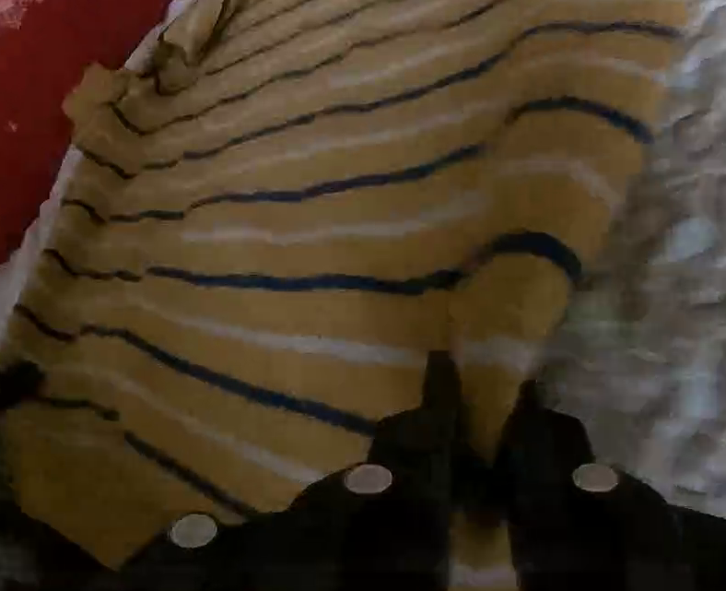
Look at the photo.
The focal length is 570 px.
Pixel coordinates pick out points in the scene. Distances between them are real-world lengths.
> Please determine how far apart the point at 257,230 and the point at 23,335 are.
22.1 cm
> Find the depth of the point at 703,17.
14.8 cm
> What distance separates the point at 523,85 from the camera?
17.1 cm
> Find the distance between the point at 403,466 and the camera.
9.0 cm
> Is the point at 257,230 nearer to the point the photo was taken from than the point at 483,177?
No
> Looking at this photo, is the point at 596,323 or the point at 23,335 farther from where the picture was taken?
The point at 23,335
> Q: distance between the point at 596,323 and the point at 483,177?
5.7 cm
